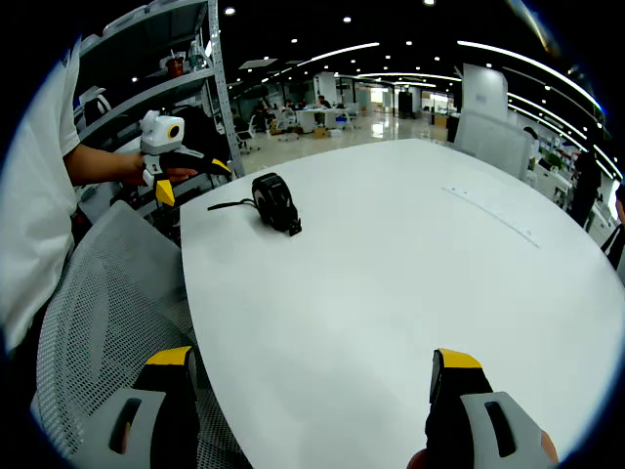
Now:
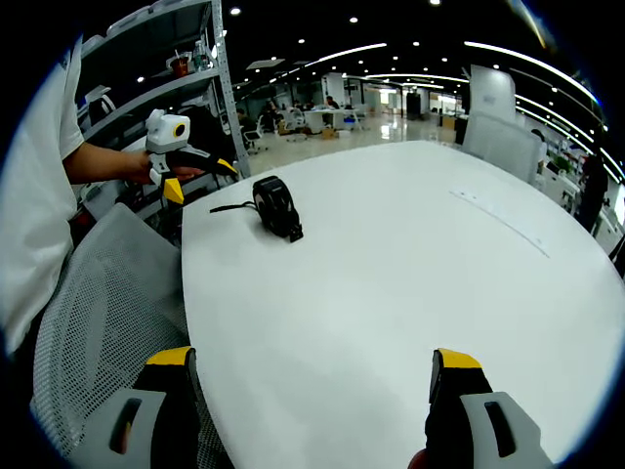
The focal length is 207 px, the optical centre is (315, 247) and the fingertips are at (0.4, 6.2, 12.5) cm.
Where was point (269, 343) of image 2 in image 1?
[267, 340]
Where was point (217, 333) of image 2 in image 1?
[218, 329]
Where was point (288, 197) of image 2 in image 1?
[287, 193]
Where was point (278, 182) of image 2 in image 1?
[277, 178]
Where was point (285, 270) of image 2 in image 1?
[284, 265]
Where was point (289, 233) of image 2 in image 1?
[288, 227]
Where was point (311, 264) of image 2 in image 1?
[310, 257]
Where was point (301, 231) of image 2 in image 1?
[300, 226]
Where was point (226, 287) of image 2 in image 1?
[228, 281]
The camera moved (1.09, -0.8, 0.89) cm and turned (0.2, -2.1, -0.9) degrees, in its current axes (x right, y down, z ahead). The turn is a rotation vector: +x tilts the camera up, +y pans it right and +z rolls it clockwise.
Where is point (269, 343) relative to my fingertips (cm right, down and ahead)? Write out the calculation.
Match in image 1: (267, 340)
Lens distortion: too large to triangulate
Depth by eye ≈ 18.8 cm
Right of the camera ≈ -4.7 cm
Down from the camera ≈ 9.5 cm
Offset = (right, down, depth) - fingertips = (-4.7, 9.5, 18.8) - (0.4, 6.2, 12.5) = (-5.1, 3.3, 6.3) cm
Is that point where the fingertips would close? no
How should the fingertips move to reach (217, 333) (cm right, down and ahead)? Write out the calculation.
Match in image 1: (218, 329)
Lens distortion: too large to triangulate
Depth by eye ≈ 20.3 cm
Right of the camera ≈ -11.2 cm
Down from the camera ≈ 9.8 cm
Offset = (right, down, depth) - fingertips = (-11.2, 9.8, 20.3) - (0.4, 6.2, 12.5) = (-11.6, 3.6, 7.8) cm
Is that point where the fingertips would close? no
